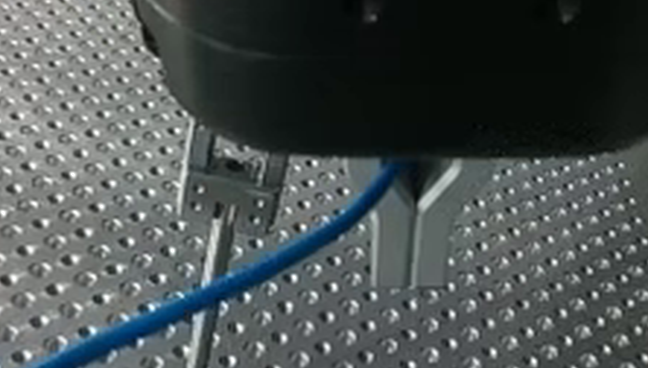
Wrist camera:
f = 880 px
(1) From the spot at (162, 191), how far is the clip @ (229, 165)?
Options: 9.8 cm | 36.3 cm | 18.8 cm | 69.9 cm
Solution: 18.8 cm
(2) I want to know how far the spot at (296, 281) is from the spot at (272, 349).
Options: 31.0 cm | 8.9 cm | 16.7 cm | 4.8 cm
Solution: 4.8 cm
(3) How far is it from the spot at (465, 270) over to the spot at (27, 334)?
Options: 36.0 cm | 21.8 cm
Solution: 21.8 cm
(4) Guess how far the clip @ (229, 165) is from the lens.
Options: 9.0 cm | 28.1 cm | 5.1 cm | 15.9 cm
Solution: 28.1 cm
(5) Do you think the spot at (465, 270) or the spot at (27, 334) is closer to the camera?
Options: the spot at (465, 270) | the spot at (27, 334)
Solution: the spot at (27, 334)
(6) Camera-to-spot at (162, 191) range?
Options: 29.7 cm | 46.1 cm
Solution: 46.1 cm
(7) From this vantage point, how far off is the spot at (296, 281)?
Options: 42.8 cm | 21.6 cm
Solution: 42.8 cm
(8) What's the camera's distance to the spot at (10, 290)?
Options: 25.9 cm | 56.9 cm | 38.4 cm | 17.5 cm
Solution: 38.4 cm
